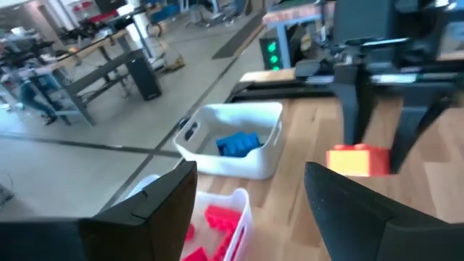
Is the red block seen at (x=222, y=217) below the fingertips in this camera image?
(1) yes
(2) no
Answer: 1
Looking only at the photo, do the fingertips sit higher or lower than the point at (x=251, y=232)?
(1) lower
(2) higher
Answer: 2
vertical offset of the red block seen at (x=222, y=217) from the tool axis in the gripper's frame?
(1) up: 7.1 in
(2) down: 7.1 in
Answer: 2
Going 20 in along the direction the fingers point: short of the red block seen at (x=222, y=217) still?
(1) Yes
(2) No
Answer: 2
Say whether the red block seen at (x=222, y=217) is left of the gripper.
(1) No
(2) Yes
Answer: 2
